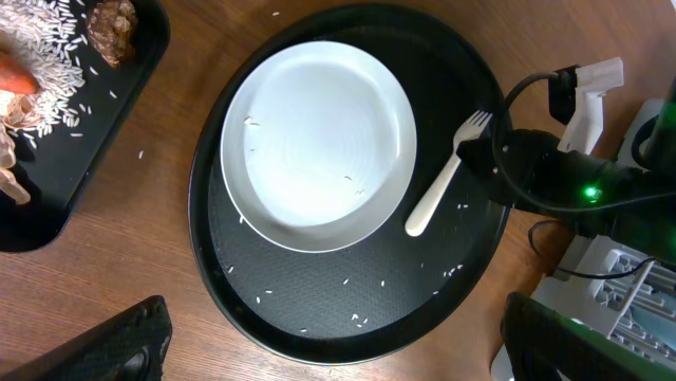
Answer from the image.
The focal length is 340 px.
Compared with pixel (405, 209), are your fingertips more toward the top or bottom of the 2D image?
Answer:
The fingertips are closer to the bottom edge than pixel (405, 209).
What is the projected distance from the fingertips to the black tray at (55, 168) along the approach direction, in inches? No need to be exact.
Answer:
The approach depth from the fingertips to the black tray at (55, 168) is about 6 inches.
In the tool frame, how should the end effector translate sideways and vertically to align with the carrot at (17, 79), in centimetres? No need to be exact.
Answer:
The in-plane displacement from the gripper axis to the carrot at (17, 79) amounts to 21 centimetres left and 4 centimetres up.
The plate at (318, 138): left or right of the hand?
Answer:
To line up with the plate at (318, 138), the gripper must shift left.
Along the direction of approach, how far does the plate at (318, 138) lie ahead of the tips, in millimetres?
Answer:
The along-axis distance from the fingertips to the plate at (318, 138) works out to 237 millimetres.
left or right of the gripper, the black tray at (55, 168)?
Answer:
To line up with the black tray at (55, 168), the gripper must shift left.
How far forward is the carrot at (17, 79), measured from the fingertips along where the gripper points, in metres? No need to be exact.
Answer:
Along the tool axis, the carrot at (17, 79) sits beyond the tool tip by 0.16 metres.
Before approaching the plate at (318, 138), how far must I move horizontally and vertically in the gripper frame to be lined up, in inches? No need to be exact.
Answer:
To center the plate at (318, 138) on the tool axis, the gripper moves 1 inch left and 1 inch down.
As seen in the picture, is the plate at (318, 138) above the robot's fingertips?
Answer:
Yes.
